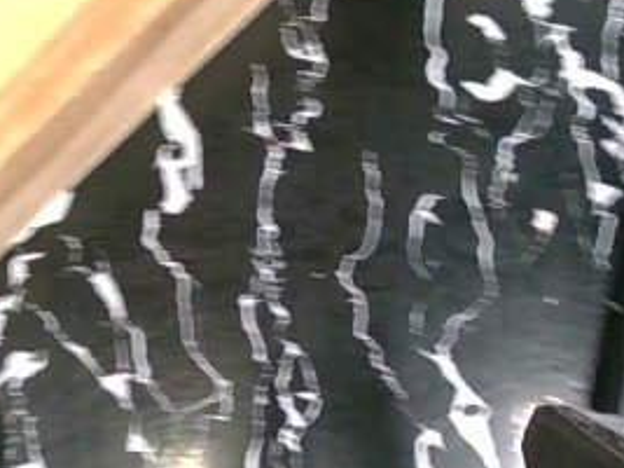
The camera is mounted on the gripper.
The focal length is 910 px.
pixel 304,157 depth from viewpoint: 308 mm
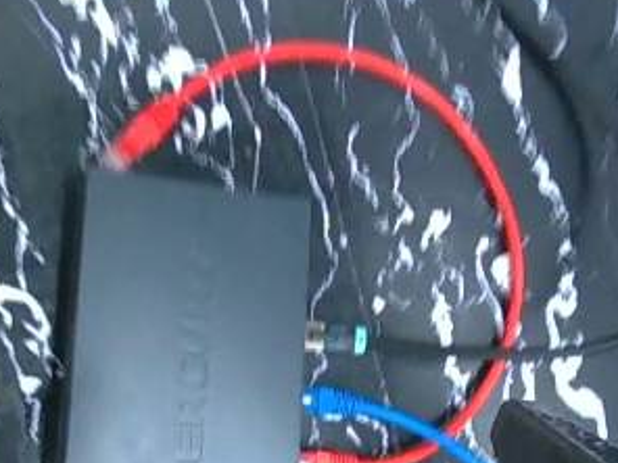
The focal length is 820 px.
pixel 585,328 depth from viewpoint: 454 mm
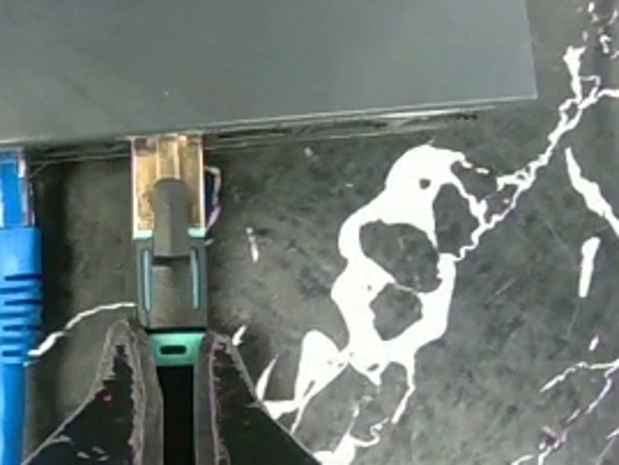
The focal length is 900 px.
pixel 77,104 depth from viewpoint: 134 mm
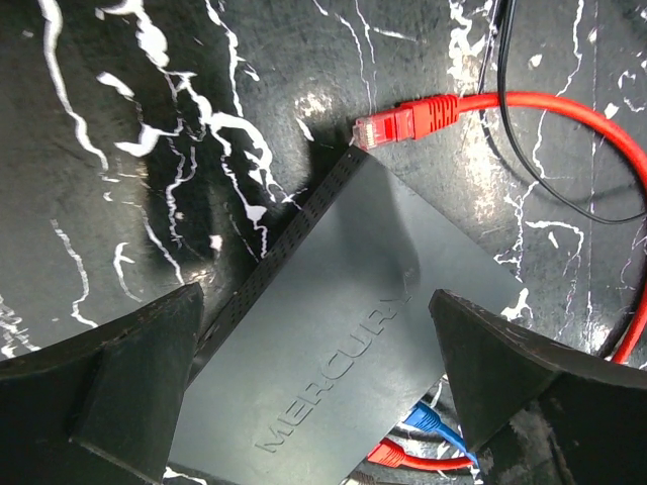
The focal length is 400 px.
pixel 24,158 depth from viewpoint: 140 mm
